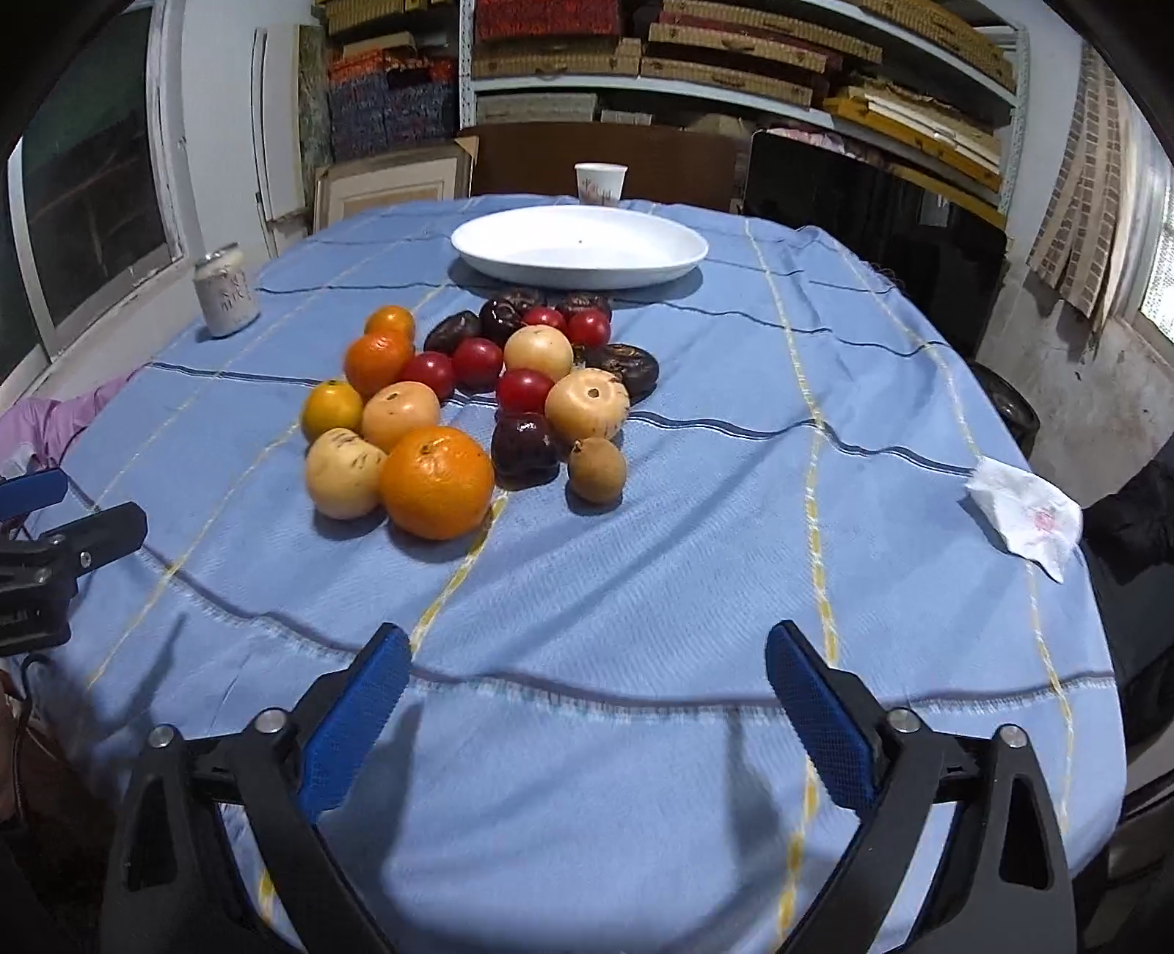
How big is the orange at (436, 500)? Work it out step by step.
True size ≈ 4.5 cm
Endpoints: (436, 426), (436, 540)
Size in the image = 540 - 426 = 114 px
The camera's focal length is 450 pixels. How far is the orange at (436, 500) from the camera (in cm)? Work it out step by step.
Depth = focal length * true size / size in the image = 450 * 4.5 / 114 = 17.8 cm
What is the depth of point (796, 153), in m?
0.91
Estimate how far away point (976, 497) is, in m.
0.20
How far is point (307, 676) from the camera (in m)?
0.13
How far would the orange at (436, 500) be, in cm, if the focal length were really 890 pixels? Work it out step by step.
Depth = focal length * true size / size in the image = 890 * 4.5 / 114 = 35.1 cm
